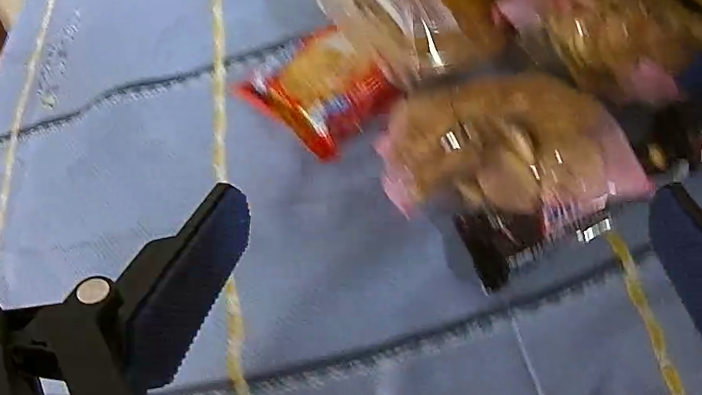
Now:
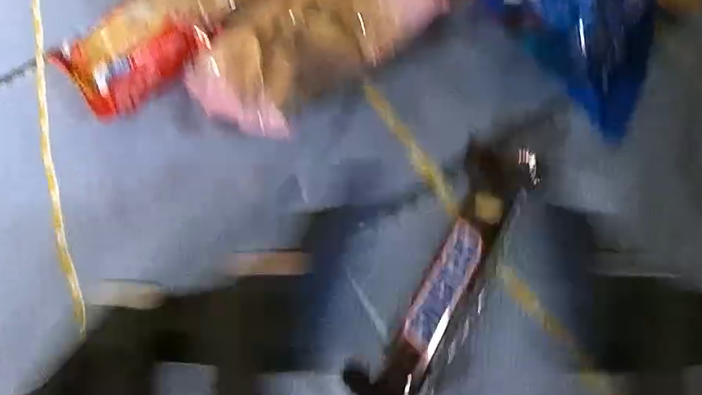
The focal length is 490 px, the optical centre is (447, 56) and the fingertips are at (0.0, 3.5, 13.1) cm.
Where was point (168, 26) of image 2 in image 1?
[372, 70]
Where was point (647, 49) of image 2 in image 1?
out of view
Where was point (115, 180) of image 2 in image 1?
[300, 213]
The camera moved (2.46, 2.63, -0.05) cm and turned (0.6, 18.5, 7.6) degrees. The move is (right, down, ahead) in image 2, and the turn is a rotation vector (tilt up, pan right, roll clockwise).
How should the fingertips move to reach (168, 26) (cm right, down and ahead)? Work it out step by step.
Same point in image 1: (372, 70)
Lens distortion: significant, but it mostly cancels in the depth
With the camera's turn undone = (372, 70) rotated by (-0.6, -18.5, -7.6) degrees = (199, 99)
Parallax in y = 99 - 26 = 73 px
Pixels from centre = 99 - 56 = 43 px
Depth = (focal length × move down - pixels from centre × move ahead) / parallax = (490 × 2.63 - 43 × (-0.05)) / 73 = (1288.7 - (-2.15)) / 73 = 1290.85 / 73 = 17.7 cm
Right of the camera ≈ -11.4 cm
Down from the camera ≈ -1.2 cm
From the fingertips = (right, down, depth) - fingertips = (-11.4, -1.2, 17.7) - (0.0, 3.5, 13.1) = (-11.4, -4.7, 4.6) cm
If I closed now, would that point be between the fingertips? no
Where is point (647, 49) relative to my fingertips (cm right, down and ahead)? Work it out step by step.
Same point in image 1: out of view, so can't triangulate
Depth ≈ 22.8 cm
Right of the camera ≈ 9.9 cm
Down from the camera ≈ -0.3 cm
From the fingertips = (right, down, depth) - fingertips = (9.9, -0.3, 22.8) - (0.0, 3.5, 13.1) = (9.9, -3.8, 9.7) cm
If I closed now, would that point be between the fingertips? no
